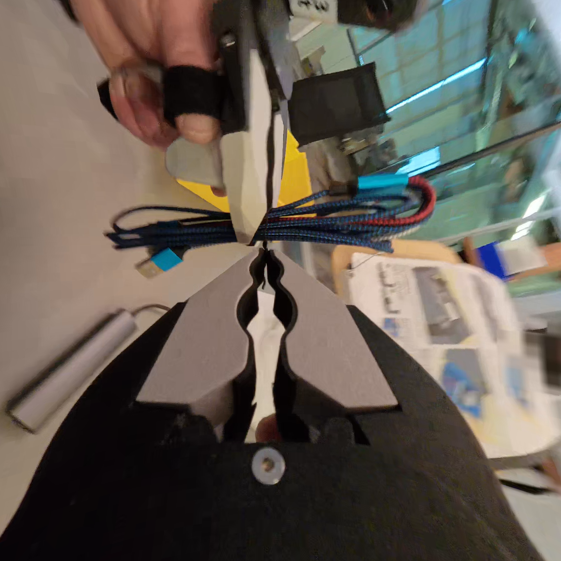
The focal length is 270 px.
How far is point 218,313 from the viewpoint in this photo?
89 millimetres

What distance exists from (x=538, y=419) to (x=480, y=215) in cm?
550.3

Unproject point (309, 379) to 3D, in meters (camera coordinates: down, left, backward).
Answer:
(0.025, -0.007, -0.070)

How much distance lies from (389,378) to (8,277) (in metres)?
0.273

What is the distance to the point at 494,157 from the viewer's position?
175.90 inches

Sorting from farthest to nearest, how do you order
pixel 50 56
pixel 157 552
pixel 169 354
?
1. pixel 50 56
2. pixel 169 354
3. pixel 157 552

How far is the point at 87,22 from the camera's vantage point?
151 millimetres

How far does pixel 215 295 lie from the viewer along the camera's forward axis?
9.7cm

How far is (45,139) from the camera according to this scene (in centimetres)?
24.4

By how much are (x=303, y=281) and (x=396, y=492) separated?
0.231 ft

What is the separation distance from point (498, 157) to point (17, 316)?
5.795 m

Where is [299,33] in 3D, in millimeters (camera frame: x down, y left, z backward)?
(-3846, -256, -4259)

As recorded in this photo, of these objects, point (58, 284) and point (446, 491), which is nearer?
point (446, 491)

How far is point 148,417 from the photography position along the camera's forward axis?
0.059m

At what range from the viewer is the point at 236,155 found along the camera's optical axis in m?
0.133

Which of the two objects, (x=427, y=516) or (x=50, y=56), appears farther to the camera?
(x=50, y=56)

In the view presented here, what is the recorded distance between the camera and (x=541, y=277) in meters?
3.498

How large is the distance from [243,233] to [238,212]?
0.039 ft

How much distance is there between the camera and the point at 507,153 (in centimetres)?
422.7

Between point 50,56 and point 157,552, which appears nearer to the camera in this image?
point 157,552

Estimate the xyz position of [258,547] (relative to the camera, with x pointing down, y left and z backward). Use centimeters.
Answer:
(4.0, 0.4, -4.1)

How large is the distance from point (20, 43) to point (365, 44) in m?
6.211

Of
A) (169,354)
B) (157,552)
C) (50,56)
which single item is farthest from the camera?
(50,56)
